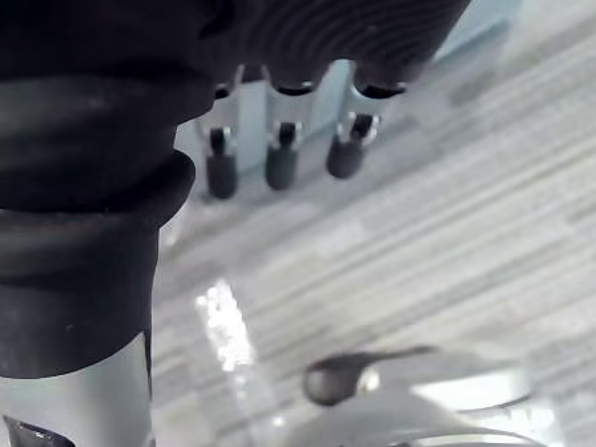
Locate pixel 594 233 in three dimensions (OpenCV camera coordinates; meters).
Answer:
(0.341, 0.013, 0.517)

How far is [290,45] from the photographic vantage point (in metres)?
0.088

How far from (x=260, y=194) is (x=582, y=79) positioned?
17.11 inches

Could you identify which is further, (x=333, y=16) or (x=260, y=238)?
(x=260, y=238)

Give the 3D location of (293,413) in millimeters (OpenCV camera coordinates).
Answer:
(-7, 260, 547)

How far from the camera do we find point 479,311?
524mm

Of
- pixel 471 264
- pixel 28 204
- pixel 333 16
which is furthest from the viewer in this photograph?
pixel 471 264

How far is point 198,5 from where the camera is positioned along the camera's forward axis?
4.7 cm

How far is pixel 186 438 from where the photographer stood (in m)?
0.574

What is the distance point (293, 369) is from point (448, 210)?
0.296 meters

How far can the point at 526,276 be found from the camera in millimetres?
521

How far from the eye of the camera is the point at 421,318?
1.756 ft

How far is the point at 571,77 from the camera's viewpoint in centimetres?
55.5

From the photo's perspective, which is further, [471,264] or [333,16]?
[471,264]

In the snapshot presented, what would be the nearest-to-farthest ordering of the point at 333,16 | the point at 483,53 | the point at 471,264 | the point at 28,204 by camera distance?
1. the point at 28,204
2. the point at 333,16
3. the point at 471,264
4. the point at 483,53

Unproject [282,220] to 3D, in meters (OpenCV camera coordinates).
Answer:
(-0.024, -0.004, 0.602)

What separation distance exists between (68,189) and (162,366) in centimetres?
63.1

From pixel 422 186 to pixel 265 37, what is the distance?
20.13 inches

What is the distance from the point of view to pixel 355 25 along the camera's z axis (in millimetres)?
89

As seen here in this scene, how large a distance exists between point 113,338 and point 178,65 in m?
0.044

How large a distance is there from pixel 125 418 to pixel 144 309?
0.024 meters

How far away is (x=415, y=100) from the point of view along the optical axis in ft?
1.933

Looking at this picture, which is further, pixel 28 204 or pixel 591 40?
pixel 591 40
